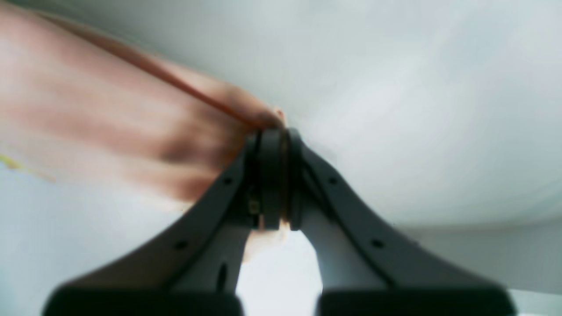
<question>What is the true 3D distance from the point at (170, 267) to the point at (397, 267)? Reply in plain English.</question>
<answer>The actual distance between the point at (170, 267) and the point at (397, 267) is close to 48 mm.</answer>
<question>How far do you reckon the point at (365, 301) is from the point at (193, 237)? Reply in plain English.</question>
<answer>The distance of the point at (365, 301) from the point at (193, 237) is about 42 mm.</answer>
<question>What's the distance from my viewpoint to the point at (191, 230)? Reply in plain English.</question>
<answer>Looking through the camera, the point at (191, 230) is about 63 mm away.</answer>
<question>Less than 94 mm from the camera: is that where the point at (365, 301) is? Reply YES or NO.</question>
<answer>YES</answer>
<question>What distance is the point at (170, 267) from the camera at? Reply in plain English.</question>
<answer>Along the camera's viewing axis, the point at (170, 267) is 50 mm out.</answer>
